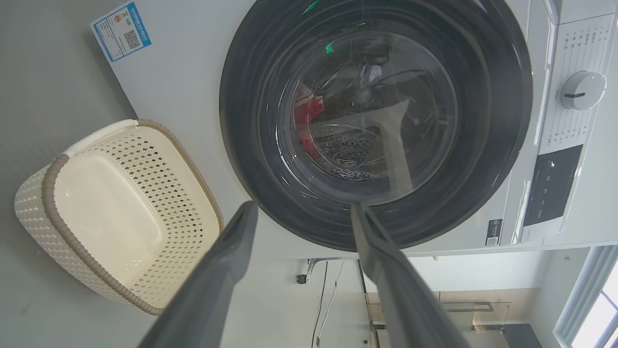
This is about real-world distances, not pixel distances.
**Question:** Based on this photo, what's the distance between the point at 82,312 and the point at 63,323?
**Answer:** approx. 1.1in

**Question:** So how far away from us is the point at 82,312 in this picture?
**Answer:** approx. 13.8in

**Question:** Give me the depth of the point at 63,323.
**Answer:** approx. 12.8in

